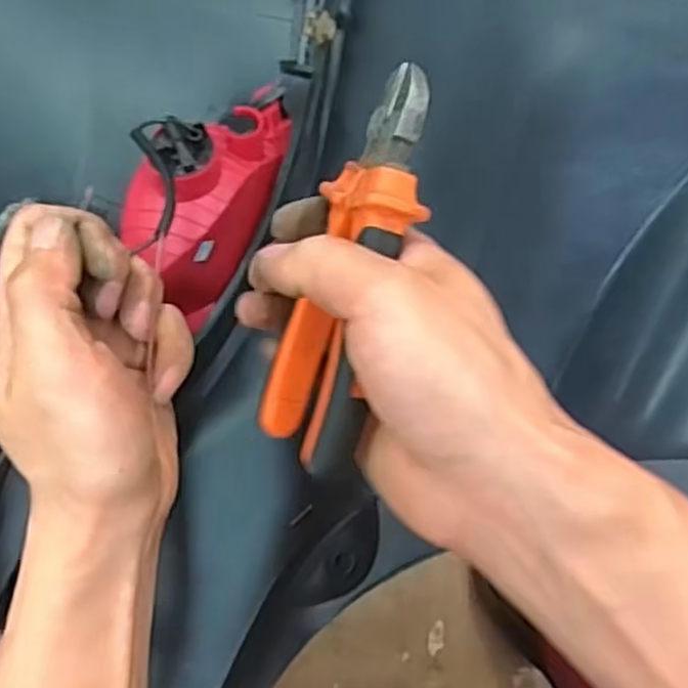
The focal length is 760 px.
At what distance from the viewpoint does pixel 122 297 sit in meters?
0.314

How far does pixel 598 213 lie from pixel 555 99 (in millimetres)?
66

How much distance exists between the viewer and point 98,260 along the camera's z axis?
0.286 meters

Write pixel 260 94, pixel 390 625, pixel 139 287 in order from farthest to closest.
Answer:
pixel 390 625 > pixel 260 94 > pixel 139 287

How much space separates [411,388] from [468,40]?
26.1cm

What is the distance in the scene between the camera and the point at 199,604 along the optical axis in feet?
1.557

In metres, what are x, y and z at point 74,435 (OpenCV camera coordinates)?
(-0.094, 0.032, 0.266)

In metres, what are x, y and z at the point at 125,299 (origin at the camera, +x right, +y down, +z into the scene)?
(-0.091, -0.019, 0.315)

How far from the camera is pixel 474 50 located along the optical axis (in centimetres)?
41.4

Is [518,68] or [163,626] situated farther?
[163,626]

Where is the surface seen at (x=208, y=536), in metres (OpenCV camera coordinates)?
(-0.085, 0.121, 0.477)

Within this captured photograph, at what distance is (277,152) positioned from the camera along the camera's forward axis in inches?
17.75

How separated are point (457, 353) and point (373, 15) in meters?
0.267

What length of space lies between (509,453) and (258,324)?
126 mm

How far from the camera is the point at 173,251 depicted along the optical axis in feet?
1.363

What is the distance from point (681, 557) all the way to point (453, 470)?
0.235 feet

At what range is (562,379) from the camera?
434 millimetres

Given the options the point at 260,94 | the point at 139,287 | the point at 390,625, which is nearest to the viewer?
the point at 139,287

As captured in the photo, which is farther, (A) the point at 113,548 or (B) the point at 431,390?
(A) the point at 113,548

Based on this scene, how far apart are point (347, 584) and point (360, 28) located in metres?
0.306

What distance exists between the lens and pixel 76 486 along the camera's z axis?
0.273 metres

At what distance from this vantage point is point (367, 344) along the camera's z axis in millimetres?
236

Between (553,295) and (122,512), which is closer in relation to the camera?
(122,512)
